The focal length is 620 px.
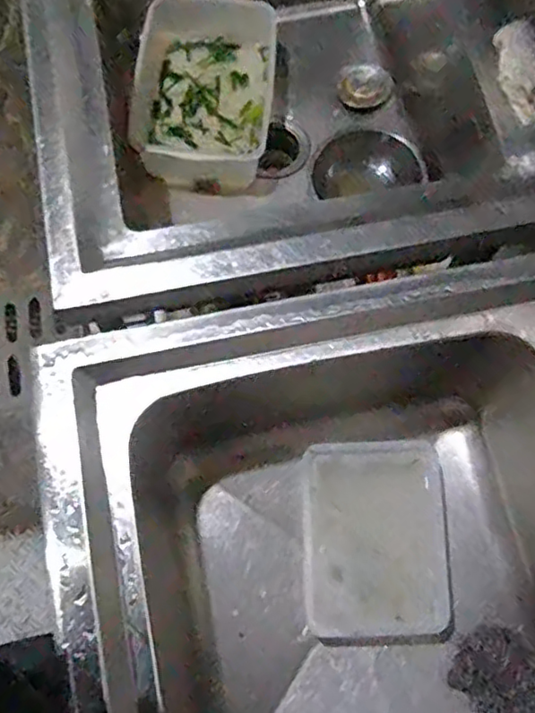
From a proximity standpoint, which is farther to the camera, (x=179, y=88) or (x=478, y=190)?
(x=179, y=88)

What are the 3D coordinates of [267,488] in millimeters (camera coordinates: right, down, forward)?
(0, 178, 830)

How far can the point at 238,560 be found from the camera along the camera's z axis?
80.5cm

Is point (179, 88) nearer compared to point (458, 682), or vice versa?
point (458, 682)

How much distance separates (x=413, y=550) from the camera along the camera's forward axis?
745 mm

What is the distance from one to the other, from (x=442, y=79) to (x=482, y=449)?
545mm

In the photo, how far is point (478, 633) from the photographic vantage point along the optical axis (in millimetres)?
762

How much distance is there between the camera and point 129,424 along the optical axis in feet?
2.048

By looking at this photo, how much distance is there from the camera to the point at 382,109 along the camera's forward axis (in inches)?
37.10

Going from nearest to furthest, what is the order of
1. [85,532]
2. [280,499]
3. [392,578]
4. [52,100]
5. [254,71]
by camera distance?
[85,532], [52,100], [392,578], [280,499], [254,71]

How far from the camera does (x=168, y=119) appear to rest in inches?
36.46

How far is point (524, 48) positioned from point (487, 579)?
61.6 cm

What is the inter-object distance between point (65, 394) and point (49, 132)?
272 mm

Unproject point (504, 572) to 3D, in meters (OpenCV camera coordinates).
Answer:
(0.298, 0.272, 0.770)

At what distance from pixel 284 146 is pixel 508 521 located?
59.7 centimetres

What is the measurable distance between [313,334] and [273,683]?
44.3 centimetres

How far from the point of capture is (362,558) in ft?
2.452

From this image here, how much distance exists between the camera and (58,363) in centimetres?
61.8

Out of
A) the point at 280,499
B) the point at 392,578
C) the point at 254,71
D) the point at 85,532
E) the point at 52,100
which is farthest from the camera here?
the point at 254,71

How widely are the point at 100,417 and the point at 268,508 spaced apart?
30.4 centimetres

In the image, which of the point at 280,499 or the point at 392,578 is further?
the point at 280,499

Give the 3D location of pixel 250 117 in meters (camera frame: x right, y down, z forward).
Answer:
(-0.025, -0.350, 0.926)

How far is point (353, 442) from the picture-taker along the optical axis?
0.793 m
